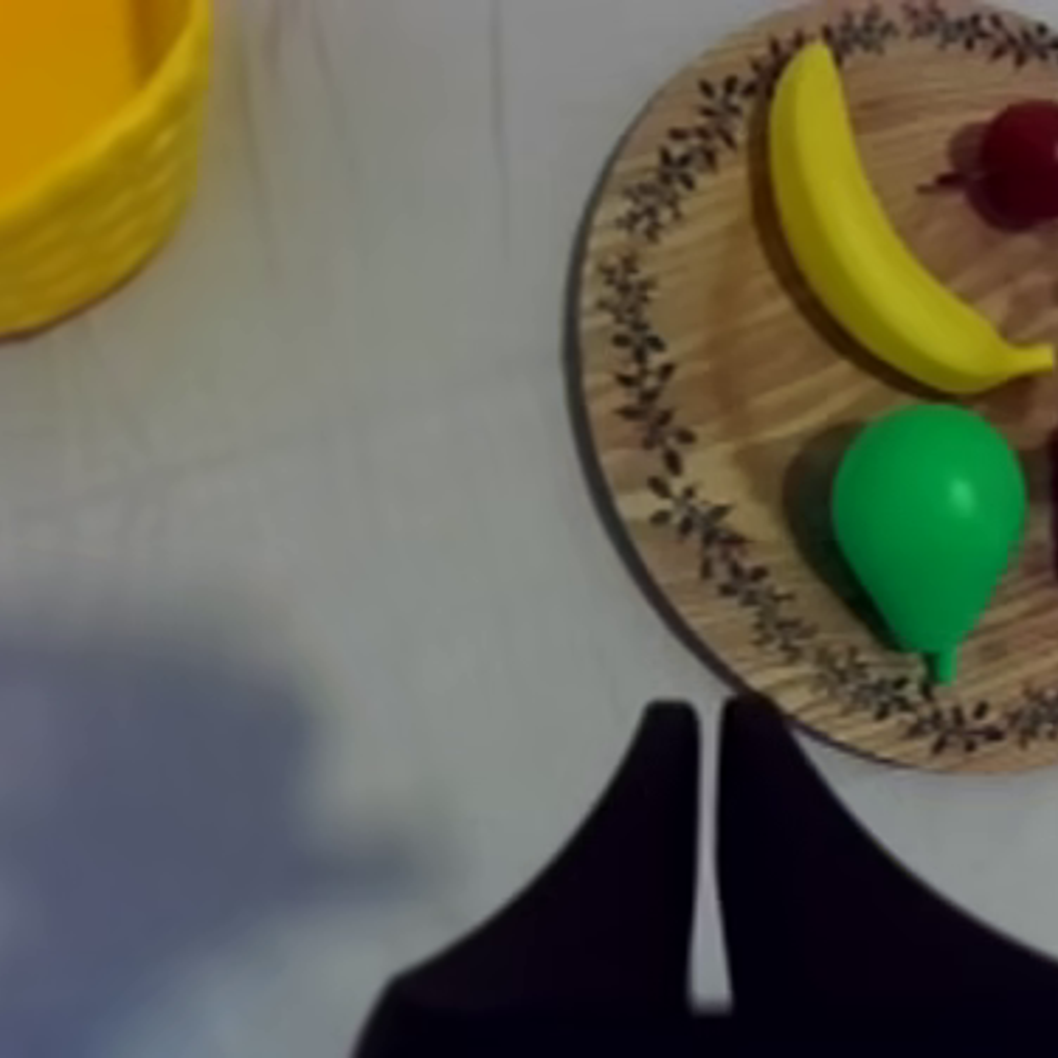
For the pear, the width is 69 millimeters.
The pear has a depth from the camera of 370 millimeters.
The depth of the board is 403 millimeters.
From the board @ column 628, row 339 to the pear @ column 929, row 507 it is 127 millimeters.
